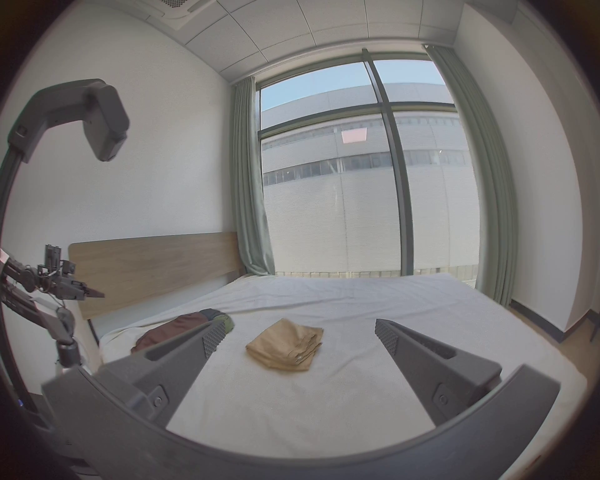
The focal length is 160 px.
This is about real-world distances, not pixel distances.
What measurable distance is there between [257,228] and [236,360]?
1.263 meters

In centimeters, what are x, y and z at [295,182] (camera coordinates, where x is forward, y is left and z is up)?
(164.0, 4.0, 60.0)

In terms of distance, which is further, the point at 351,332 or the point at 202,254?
the point at 202,254

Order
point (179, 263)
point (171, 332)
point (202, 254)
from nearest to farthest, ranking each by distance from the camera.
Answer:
1. point (171, 332)
2. point (179, 263)
3. point (202, 254)

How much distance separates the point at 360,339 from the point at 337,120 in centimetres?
189.4

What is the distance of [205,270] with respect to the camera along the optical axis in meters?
1.232

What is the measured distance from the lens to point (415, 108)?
109.9 cm

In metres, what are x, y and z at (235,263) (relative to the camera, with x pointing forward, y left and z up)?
(1.583, 0.651, -0.232)

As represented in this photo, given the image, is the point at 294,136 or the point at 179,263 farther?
the point at 294,136

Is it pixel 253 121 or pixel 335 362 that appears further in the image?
pixel 253 121

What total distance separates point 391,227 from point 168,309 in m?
1.948

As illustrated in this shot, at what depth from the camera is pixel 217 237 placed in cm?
141.3

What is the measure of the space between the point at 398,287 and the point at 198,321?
1.228m

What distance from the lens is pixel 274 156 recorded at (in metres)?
1.695

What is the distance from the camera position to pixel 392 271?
54.84 inches

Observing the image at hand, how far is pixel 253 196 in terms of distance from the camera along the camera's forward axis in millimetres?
1577

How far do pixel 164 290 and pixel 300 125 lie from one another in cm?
197.5

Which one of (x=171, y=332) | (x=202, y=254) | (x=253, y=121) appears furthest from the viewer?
(x=253, y=121)

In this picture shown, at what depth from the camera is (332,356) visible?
1.591 feet

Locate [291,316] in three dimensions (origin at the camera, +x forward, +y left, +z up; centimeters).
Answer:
(79.6, 4.1, -39.5)

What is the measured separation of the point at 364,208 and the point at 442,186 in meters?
0.757

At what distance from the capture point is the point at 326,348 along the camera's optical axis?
0.527m

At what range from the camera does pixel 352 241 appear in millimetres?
1507
